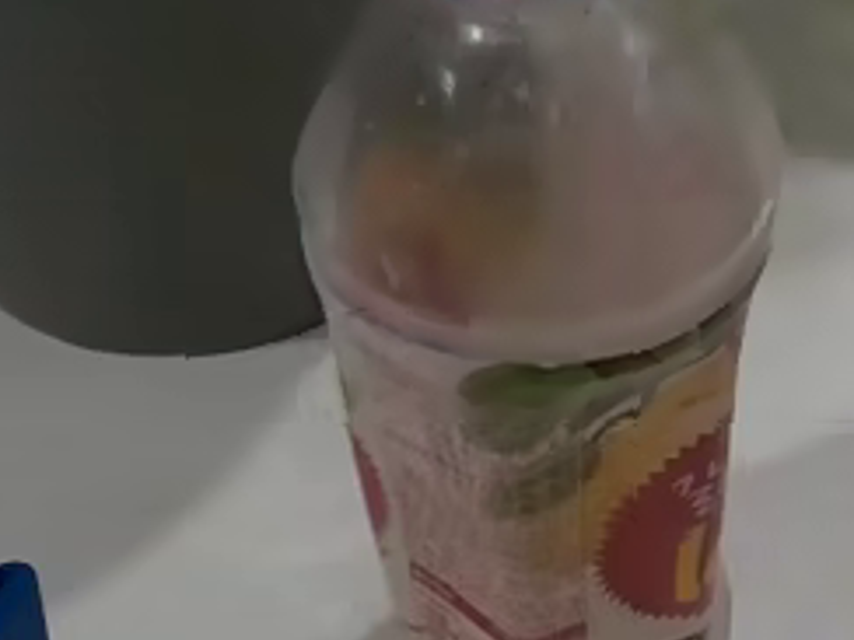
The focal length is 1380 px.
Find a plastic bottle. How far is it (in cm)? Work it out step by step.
Location: (544, 250)
Edges: (300, 209), (763, 263)
Span in the image = sqrt((763 - 300)^2 + (263 - 209)^2) = 466 px
Actual span ≈ 6.2 cm
Distance from the camera = focal length * actual span / span in the image = 1380 * 6.2 / 466 = 18.4 cm
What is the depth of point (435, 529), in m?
0.217
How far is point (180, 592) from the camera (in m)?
0.310
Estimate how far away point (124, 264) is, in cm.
33.1
